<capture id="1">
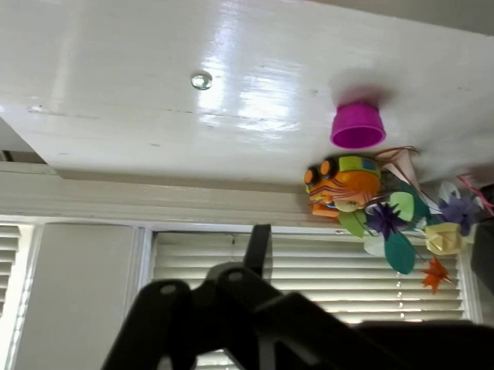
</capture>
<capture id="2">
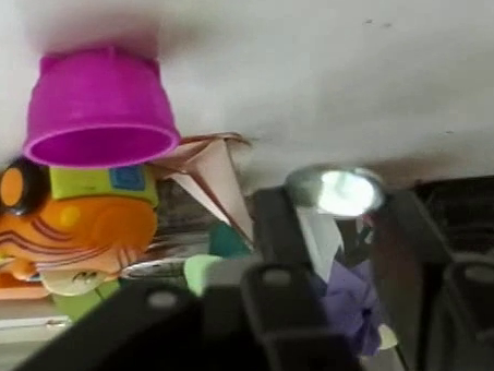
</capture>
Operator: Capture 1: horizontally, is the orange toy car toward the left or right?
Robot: Right
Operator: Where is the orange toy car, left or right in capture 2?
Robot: Left
